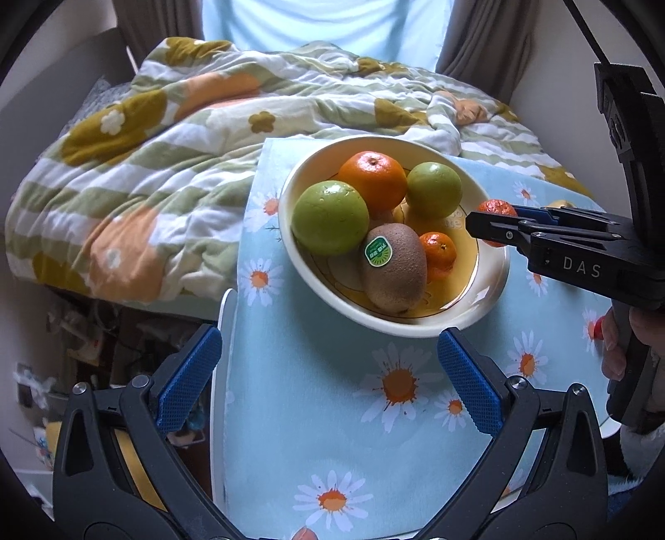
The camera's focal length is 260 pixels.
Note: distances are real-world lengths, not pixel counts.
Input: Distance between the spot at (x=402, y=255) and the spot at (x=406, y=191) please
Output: approx 7.2 cm
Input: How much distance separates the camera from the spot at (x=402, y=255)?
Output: About 16.0 cm from the camera.
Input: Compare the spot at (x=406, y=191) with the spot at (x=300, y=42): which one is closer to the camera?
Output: Looks like the spot at (x=406, y=191).
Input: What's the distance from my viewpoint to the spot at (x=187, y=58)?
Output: The spot at (x=187, y=58) sits about 56.9 cm away.
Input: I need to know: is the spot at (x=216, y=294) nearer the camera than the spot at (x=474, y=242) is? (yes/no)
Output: no
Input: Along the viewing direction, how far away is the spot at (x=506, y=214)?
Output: 13.3 cm, roughly.
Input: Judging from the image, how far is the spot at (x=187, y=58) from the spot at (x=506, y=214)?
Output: Just about 96.9 cm.
